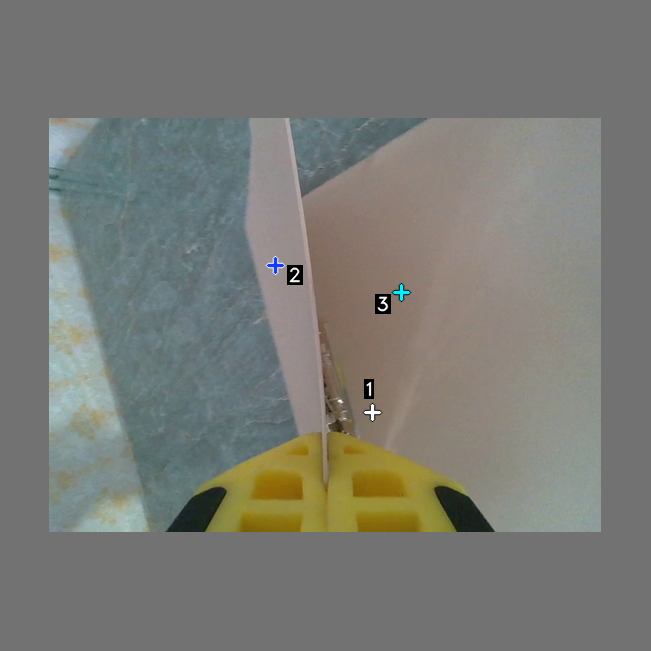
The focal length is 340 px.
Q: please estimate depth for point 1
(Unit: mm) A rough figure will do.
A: 270
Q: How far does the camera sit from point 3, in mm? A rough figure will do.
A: 242
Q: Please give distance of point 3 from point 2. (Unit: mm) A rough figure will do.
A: 120
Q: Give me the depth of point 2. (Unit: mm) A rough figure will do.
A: 301
